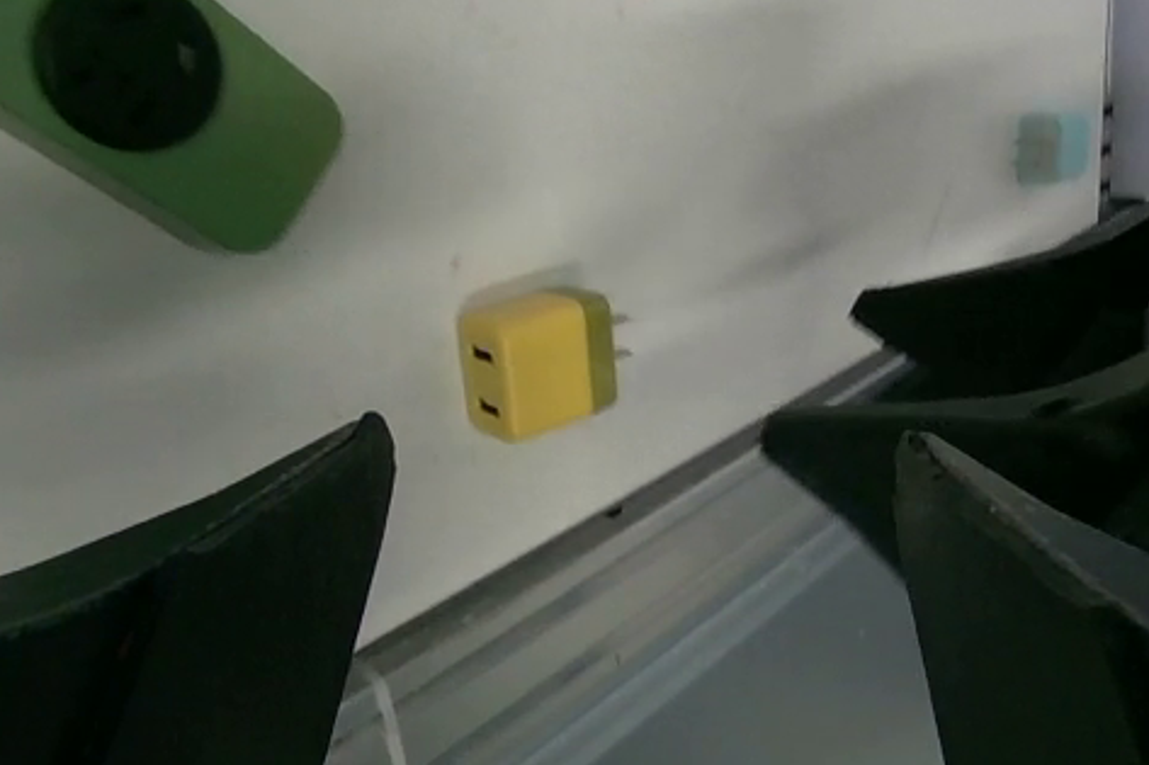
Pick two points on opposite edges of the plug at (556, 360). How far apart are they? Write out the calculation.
True span ≈ 5.1 cm
Opposite edges: (460, 360), (615, 360)
Span in the image = 615 − 460 = 155 px
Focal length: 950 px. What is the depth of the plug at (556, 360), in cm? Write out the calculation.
Depth = focal length × true span / span in the image = 950 × 5.1 / 155 = 31.3 cm
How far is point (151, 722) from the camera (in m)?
0.084
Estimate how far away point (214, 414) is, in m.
0.250
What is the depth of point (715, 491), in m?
0.413
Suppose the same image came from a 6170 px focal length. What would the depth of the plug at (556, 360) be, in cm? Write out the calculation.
Depth = focal length × true span / span in the image = 6170 × 5.1 / 155 = 203.0 cm
